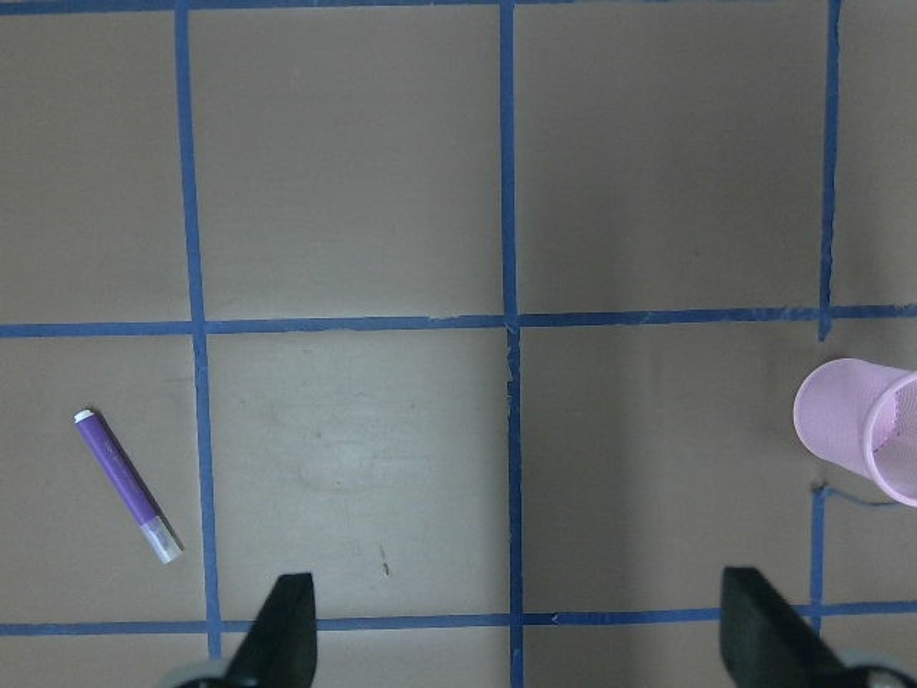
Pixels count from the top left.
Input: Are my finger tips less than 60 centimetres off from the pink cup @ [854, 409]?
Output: Yes.
